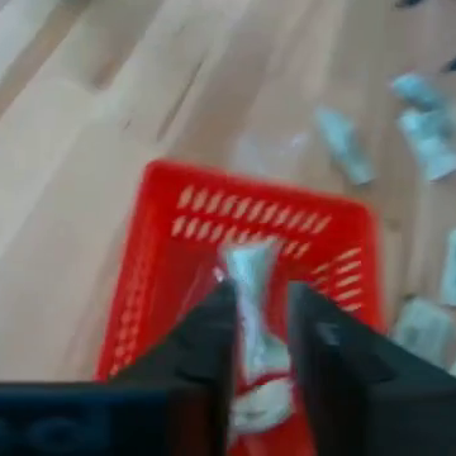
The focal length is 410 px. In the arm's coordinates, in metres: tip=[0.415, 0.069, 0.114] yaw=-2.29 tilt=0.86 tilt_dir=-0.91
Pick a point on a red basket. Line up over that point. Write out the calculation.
Red basket: pixel (205, 208)
Where the gripper would land: (202, 373)
Gap right in the picture ≈ -0.006 m
Gap up in the picture ≈ 0.074 m
Picture right, in the arm's axes = (cos(yaw), sin(yaw)) = (cos(-2.29), sin(-2.29)) = (-0.659, -0.752)
Picture up, in the arm's axes = (-sin(yaw), cos(yaw)) = (0.752, -0.659)
Move = gap right × picture right + gap up × picture up = -0.006 × (-0.659, -0.752) + 0.074 × (0.752, -0.659) = (0.060, -0.044) m
Target = tip + move = (0.415, 0.069) + (0.060, -0.044) = (0.475, 0.025) m
Length of the move = √(0.060² + (-0.044)²) = 0.074 m
Lined up already (within 0.02 m)? 0.074 ≥ 0.02, so no
